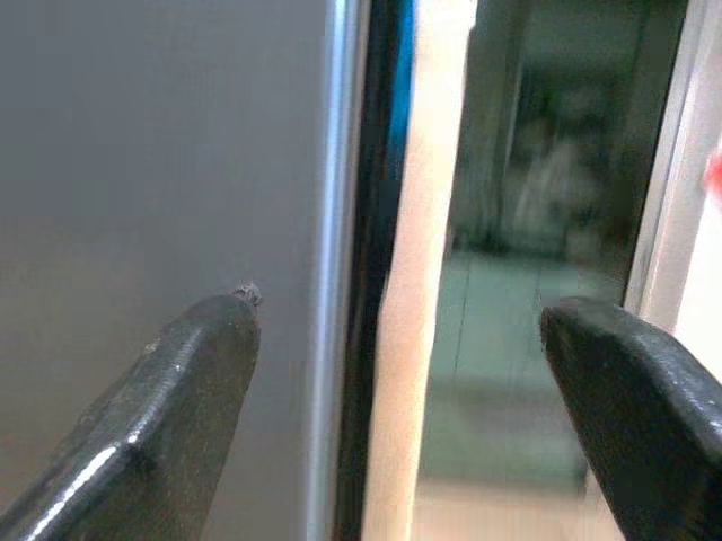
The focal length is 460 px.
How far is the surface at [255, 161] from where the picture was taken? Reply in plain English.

The camera is 164mm from the surface at [255, 161].

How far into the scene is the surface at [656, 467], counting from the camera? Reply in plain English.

It's roughly 65mm from the lens.

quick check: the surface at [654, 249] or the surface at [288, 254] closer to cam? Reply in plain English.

The surface at [288, 254] is in front.

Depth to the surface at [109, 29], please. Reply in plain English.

About 153mm.

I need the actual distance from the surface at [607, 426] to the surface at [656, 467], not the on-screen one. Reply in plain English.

That's roughly 12mm.

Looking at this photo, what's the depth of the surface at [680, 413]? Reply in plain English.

60mm from the camera.

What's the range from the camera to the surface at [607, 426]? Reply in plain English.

Roughly 76mm from the viewpoint.

